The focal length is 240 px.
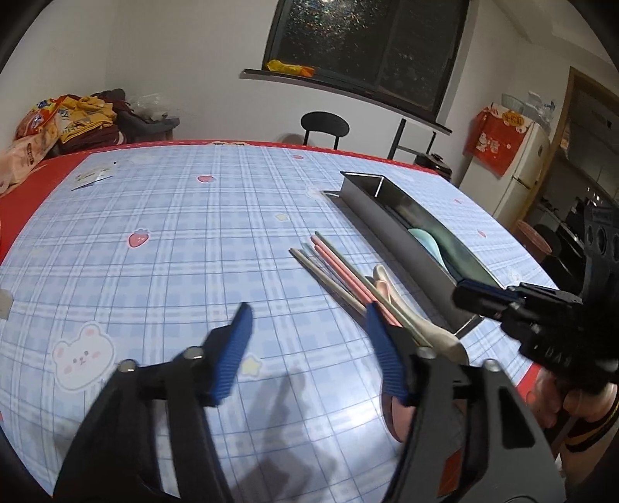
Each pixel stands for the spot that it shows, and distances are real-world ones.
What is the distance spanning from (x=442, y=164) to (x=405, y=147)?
1.090 feet

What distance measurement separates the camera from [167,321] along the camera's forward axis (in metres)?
0.152

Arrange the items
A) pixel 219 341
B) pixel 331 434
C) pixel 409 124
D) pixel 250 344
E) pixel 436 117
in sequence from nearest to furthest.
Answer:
pixel 219 341
pixel 331 434
pixel 250 344
pixel 409 124
pixel 436 117

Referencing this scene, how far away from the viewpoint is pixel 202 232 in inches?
9.38

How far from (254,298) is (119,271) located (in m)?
0.134

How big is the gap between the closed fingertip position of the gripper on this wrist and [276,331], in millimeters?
56

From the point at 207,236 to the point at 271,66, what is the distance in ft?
3.764

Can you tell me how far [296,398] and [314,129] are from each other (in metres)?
1.178

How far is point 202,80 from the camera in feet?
2.840

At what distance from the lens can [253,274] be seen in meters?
0.212

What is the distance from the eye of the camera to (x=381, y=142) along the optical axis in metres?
1.441

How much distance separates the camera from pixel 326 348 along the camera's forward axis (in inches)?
6.68

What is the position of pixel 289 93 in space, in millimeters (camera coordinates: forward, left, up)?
(1063, 105, 816)

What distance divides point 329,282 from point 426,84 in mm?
1912

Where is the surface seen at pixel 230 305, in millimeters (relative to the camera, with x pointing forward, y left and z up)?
(179, 63, -46)

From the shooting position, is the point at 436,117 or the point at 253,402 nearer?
the point at 253,402

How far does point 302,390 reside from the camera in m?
0.140

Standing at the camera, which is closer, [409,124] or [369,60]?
[369,60]

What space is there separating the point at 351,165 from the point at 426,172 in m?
0.347

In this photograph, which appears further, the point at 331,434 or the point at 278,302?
the point at 278,302

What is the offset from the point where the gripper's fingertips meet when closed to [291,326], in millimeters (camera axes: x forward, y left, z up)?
(48, 14, -26)

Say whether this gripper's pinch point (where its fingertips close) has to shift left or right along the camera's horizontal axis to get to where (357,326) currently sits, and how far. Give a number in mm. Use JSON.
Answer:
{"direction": "right", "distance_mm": 41}

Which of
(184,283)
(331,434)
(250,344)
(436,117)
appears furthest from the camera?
(436,117)

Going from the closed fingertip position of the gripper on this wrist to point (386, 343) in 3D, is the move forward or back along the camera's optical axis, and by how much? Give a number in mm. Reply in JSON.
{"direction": "back", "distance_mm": 44}

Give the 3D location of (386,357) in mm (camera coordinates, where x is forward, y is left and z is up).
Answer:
(85, -31, -44)

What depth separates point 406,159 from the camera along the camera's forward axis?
1.582m

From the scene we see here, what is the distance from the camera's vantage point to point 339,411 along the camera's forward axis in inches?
5.20
